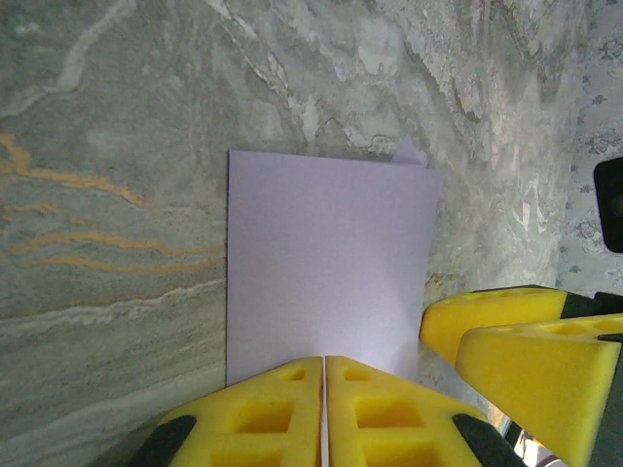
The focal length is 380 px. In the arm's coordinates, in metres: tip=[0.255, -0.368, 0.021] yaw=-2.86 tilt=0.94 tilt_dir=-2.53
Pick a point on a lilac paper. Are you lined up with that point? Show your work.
Lilac paper: at (329, 235)
Where the gripper would land if lowered vertically: (299, 368)
Error right in the picture ≈ 0.010 m
Error up in the picture ≈ 0.032 m
Picture right, in the arm's axes = (cos(yaw), sin(yaw)) = (cos(-2.86), sin(-2.86)) = (-0.961, -0.278)
Picture up, in the arm's axes = (-sin(yaw), cos(yaw)) = (0.278, -0.961)
Move = error right · picture right + error up · picture up = 0.010 · (-0.961, -0.278) + 0.032 · (0.278, -0.961) = (-0.001, -0.034) m
New position = tip + move = (0.255, -0.368) + (-0.001, -0.034) = (0.254, -0.402) m
Length of the move = √((-0.001)² + (-0.034)²) = 0.034 m
Lined up (within 0.02 m)? 0.034 ≥ 0.02, so no
